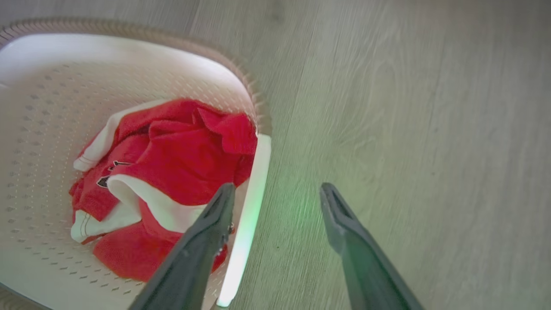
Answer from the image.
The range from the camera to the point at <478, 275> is 10 inches.
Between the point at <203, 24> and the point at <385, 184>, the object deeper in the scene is the point at <203, 24>.
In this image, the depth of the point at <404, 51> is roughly 11 inches.
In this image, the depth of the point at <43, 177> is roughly 8 inches.
